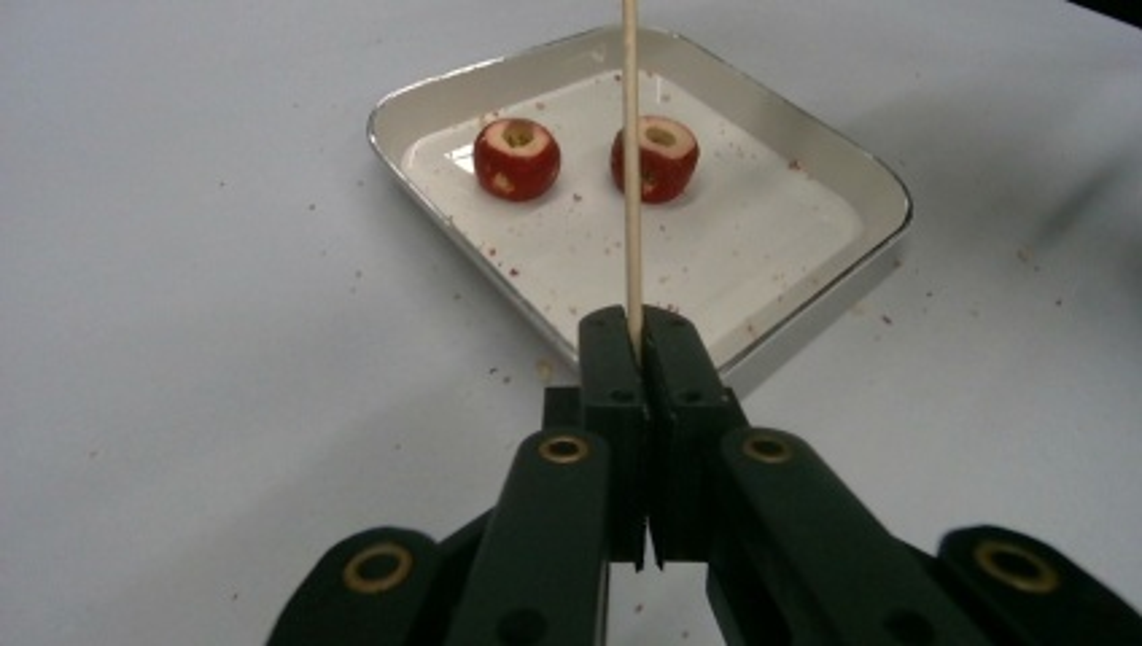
camera range to the shallow white tray (inches): 8
range to the cored red fruit at column 518, row 146 (inches): 8
the cored red fruit at column 518, row 146 physical width (inches): 1
the cored red fruit at column 518, row 146–the shallow white tray at column 787, row 216 distance (inches): 4
